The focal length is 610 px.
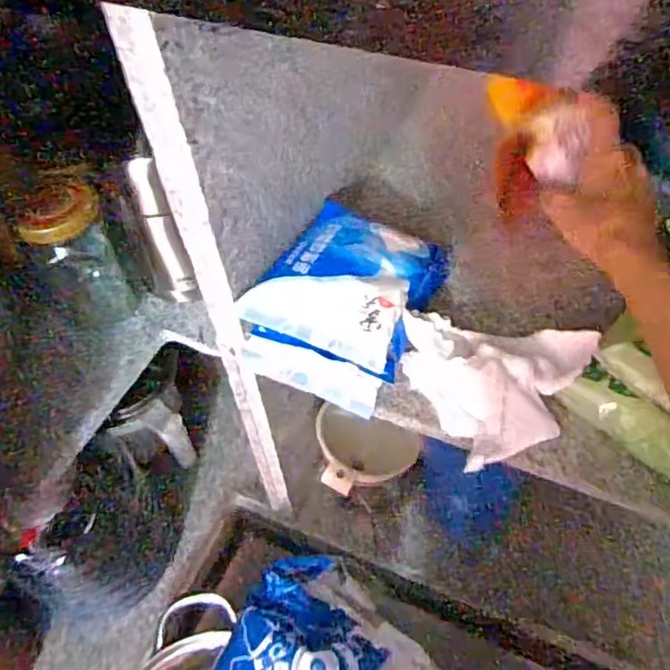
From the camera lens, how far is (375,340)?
45.9 centimetres

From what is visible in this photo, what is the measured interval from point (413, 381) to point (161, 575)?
483 millimetres

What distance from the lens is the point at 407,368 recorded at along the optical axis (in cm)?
50.9

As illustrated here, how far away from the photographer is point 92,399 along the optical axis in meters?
0.53

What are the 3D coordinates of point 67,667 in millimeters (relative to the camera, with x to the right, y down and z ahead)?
(-304, 378, 722)

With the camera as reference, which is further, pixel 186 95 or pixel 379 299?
pixel 379 299

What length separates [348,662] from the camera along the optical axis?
1.080ft

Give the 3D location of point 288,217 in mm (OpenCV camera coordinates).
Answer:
(-37, -96, 497)

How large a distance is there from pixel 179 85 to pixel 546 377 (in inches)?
13.09

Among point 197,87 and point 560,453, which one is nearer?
point 197,87

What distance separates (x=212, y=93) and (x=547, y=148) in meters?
0.28

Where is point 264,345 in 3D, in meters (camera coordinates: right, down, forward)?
(-0.059, 0.008, 0.514)

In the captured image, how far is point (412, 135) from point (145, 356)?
37.2cm

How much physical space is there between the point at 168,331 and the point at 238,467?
385 mm

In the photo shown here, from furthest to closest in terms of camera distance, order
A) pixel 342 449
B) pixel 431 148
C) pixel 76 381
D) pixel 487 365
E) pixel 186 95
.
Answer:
pixel 342 449
pixel 431 148
pixel 76 381
pixel 487 365
pixel 186 95

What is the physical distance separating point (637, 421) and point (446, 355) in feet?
0.49

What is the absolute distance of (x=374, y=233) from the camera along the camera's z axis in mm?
517

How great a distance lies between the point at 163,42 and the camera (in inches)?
12.33

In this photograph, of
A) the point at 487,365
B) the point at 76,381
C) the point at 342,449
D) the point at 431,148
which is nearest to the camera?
the point at 487,365

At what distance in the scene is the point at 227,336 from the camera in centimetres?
51.4

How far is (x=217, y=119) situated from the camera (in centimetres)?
37.5

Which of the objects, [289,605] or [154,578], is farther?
[154,578]

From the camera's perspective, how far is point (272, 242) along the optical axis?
488mm
